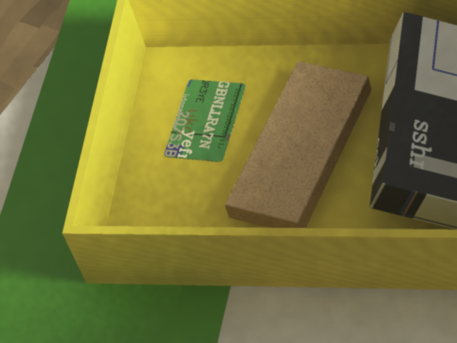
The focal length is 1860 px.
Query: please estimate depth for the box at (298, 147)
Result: 1.56 m from the camera.
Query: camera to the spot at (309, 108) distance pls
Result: Its depth is about 1.59 m.
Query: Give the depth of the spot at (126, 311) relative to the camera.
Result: 1.53 m, roughly.
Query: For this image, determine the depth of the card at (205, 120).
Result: It's about 1.63 m away.
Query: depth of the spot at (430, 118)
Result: 1.51 m.
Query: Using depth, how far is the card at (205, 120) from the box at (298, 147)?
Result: approx 0.10 m
